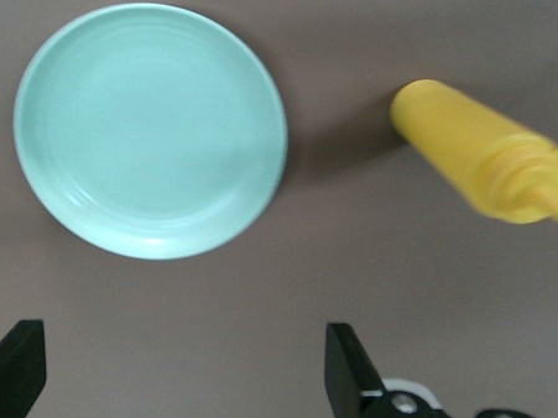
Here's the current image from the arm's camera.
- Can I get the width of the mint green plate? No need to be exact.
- 20 cm
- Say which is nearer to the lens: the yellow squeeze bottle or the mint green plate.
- The yellow squeeze bottle
